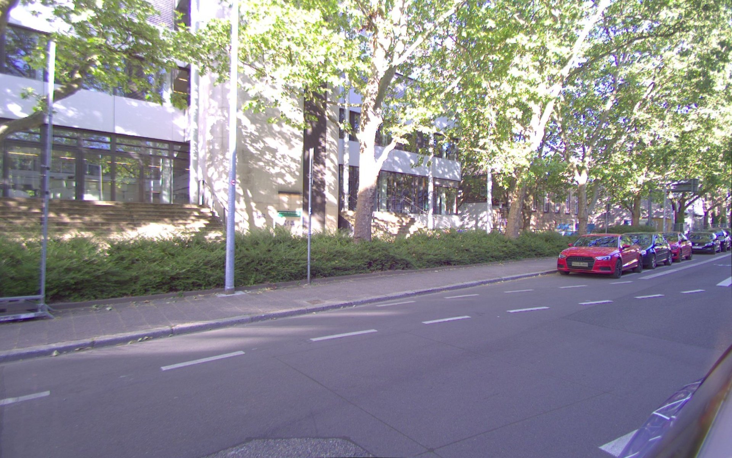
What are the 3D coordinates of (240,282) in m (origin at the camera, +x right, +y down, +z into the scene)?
(-2.69, 1.23, 8.45)

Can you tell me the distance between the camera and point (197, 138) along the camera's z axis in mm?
16361

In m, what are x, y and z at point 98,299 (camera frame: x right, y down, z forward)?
(-4.65, 1.28, 6.68)

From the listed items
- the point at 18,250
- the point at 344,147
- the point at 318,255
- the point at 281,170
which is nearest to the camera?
the point at 18,250

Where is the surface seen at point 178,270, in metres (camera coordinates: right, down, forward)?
(-3.72, 0.90, 7.69)

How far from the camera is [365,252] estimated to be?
10.8m

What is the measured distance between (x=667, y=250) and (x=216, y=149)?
19.8 metres

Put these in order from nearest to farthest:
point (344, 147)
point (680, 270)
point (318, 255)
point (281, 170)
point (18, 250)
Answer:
point (18, 250)
point (318, 255)
point (680, 270)
point (281, 170)
point (344, 147)

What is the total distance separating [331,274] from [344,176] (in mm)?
12054

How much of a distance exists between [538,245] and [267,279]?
13.4 metres

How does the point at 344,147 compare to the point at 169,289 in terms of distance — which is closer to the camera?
the point at 169,289

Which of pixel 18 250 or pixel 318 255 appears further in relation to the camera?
pixel 318 255

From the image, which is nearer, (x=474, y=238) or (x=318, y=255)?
(x=318, y=255)

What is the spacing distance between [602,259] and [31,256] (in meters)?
14.4

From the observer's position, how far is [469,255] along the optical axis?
1400 centimetres

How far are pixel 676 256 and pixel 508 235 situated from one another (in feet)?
28.5

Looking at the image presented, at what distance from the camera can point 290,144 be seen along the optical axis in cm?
1810

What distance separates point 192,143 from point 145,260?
9.74 meters

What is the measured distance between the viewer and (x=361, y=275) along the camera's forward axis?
34.4ft

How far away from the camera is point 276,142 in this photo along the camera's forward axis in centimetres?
1764

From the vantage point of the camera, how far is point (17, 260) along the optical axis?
22.0 ft

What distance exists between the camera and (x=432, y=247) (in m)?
13.2

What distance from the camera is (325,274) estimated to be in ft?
32.3
